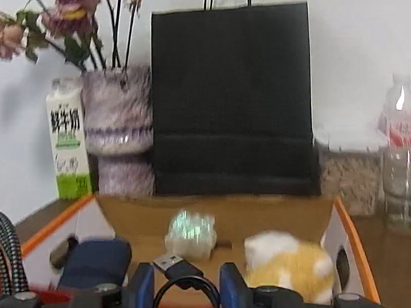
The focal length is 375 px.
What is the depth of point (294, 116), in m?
0.523
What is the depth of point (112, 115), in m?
0.606
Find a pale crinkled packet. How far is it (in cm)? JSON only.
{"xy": [191, 230], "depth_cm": 43.8}
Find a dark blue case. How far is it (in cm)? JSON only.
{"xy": [98, 263], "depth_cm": 37.8}
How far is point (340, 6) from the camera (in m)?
0.547
